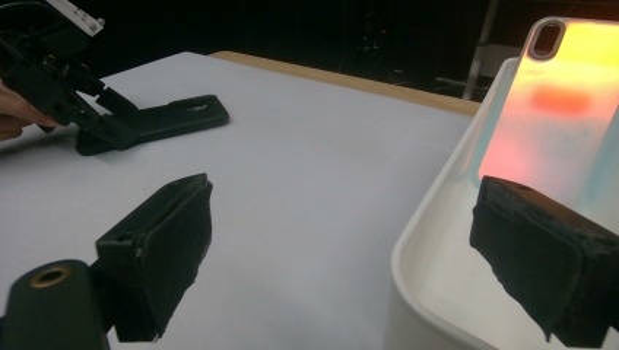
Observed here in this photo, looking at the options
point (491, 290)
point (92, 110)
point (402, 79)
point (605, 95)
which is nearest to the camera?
point (491, 290)

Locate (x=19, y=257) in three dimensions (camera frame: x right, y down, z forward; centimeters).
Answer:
(-21.0, 6.0, 22.9)

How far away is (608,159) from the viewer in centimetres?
24.4

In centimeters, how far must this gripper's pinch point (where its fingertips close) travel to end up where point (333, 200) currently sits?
16.0

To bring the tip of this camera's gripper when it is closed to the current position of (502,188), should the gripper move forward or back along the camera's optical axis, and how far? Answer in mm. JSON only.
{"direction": "back", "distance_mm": 29}

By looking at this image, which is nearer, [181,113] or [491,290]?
[491,290]

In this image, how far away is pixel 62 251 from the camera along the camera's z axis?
9.15 inches

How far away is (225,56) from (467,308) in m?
0.642

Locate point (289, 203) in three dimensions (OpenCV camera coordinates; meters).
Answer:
(-0.016, 0.025, 0.269)

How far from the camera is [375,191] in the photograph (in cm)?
27.9

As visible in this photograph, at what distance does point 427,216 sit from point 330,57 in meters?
1.564

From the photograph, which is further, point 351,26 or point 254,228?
point 351,26

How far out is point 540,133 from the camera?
0.872 ft

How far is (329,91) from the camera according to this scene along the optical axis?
463 mm

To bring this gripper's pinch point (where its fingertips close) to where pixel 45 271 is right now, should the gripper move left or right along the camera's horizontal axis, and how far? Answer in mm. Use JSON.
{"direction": "left", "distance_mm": 58}

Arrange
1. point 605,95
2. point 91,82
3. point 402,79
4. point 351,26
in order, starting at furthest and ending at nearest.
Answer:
point 402,79 → point 351,26 → point 91,82 → point 605,95

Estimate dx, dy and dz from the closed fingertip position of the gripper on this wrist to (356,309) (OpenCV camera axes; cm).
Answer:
(2.0, 7.6, 7.9)

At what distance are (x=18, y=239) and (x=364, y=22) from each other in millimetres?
1849

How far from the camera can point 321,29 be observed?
1.503 meters

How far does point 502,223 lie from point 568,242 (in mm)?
19

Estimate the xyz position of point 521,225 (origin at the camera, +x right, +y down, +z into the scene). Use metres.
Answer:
(0.051, 0.012, 0.076)

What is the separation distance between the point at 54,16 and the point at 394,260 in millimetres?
355

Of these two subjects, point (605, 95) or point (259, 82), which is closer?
point (605, 95)

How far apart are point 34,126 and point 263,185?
326 mm

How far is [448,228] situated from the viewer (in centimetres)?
23.7

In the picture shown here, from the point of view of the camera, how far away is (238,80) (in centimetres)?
50.2

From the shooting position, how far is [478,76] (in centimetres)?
152.4
